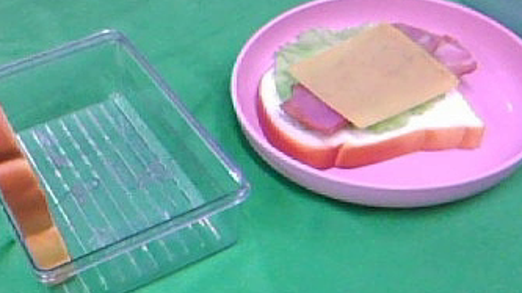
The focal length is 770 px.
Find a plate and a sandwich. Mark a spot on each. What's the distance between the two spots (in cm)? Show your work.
Plate: pixel (510, 88), depth ~ 53.7 cm
Sandwich: pixel (367, 93), depth ~ 51.1 cm
Offset across the image ~ 10.4 cm
Depth offset = 53.7 - 51.1 = 2.6 cm
Straight-line distance = sqrt(offset across the image**2 + depth offset**2) = sqrt(10.4**2 + 2.6**2) = 10.7 cm
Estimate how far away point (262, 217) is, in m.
0.492
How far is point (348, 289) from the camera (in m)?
0.449
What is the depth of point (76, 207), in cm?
50.5
